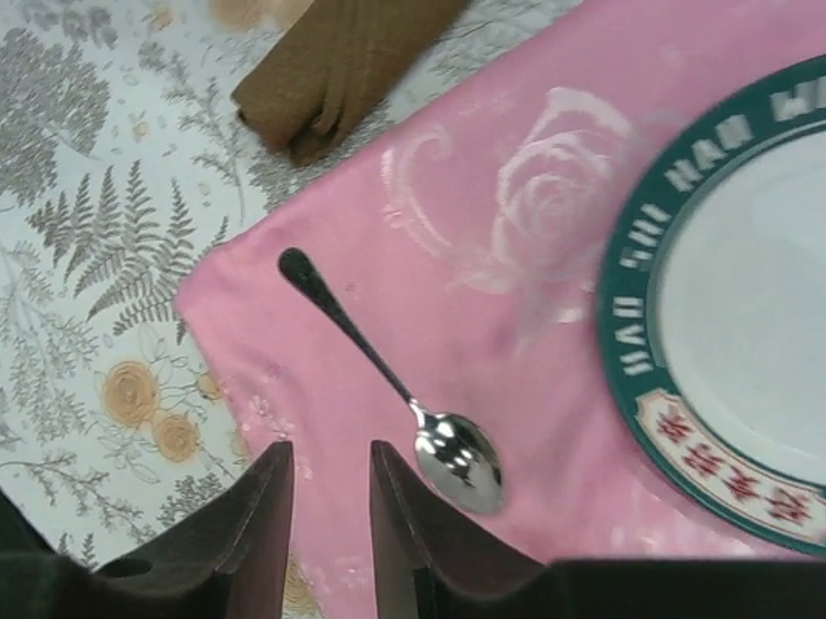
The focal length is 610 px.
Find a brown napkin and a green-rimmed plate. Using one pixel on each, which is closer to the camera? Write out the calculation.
Brown napkin: at (346, 50), depth ≈ 30.5 cm
Green-rimmed plate: at (714, 281), depth ≈ 26.0 cm
Comparison: 26.0 < 30.5
Answer: green-rimmed plate
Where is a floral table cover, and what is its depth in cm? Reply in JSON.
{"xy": [28, 139], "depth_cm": 39.0}
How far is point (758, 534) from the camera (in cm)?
24.0
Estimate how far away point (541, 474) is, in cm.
28.0
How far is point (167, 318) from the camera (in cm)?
35.6
